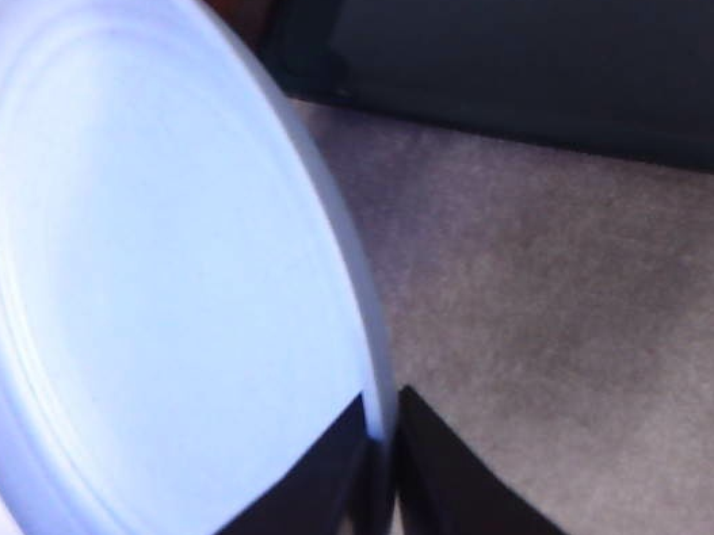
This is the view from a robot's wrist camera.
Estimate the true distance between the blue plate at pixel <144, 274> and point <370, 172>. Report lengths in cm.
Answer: ~16.2 centimeters
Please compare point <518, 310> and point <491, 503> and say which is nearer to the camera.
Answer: point <491, 503>
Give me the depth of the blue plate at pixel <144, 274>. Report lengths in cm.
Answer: ~16.4 centimeters
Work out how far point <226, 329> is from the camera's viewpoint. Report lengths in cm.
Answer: ~14.6 centimeters
